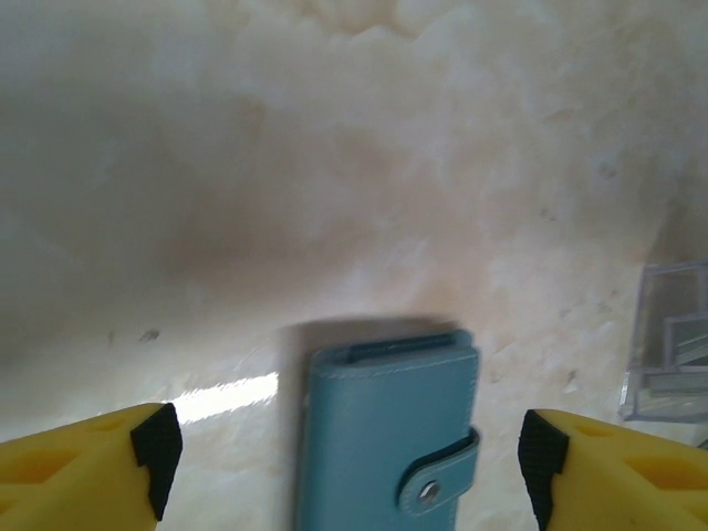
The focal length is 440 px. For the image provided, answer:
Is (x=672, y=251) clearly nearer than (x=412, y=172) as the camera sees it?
No

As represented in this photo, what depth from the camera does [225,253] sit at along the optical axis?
0.132 metres

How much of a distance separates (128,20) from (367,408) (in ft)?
0.433

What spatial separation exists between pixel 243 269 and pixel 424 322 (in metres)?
0.078

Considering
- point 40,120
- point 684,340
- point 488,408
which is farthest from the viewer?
point 684,340

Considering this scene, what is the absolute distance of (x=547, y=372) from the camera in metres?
0.224

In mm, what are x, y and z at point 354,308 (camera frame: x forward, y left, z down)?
(159, -3, 14)

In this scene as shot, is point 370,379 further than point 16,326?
Yes

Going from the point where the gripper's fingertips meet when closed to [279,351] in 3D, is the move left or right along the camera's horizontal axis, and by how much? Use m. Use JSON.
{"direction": "left", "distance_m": 0.023}

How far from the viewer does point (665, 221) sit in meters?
0.267

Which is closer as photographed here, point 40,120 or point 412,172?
point 40,120

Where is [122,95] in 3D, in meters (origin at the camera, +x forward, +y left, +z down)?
(0.113, 0.059, -0.046)

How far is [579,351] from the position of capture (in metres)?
0.237

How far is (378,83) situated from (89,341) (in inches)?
4.80

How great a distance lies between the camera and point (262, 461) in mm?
148

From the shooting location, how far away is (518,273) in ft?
0.663

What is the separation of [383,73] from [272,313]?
9.1 centimetres

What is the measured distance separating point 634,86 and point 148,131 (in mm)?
244

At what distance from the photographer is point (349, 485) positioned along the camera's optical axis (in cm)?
14.6

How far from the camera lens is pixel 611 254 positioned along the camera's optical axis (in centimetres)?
24.0

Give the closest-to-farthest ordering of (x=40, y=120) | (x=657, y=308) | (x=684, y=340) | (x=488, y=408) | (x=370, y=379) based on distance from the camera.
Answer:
(x=40, y=120)
(x=370, y=379)
(x=488, y=408)
(x=684, y=340)
(x=657, y=308)

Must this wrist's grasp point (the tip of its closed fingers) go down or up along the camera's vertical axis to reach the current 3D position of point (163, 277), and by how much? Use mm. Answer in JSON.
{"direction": "up", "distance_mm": 32}

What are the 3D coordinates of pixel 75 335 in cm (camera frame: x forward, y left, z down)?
(11.5, 7.2, 1.8)

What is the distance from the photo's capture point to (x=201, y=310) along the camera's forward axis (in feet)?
0.430

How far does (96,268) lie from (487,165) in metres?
0.150

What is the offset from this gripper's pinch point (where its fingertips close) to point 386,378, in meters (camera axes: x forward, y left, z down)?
(0.053, -0.013, 0.003)

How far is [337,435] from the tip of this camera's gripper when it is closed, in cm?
5.0
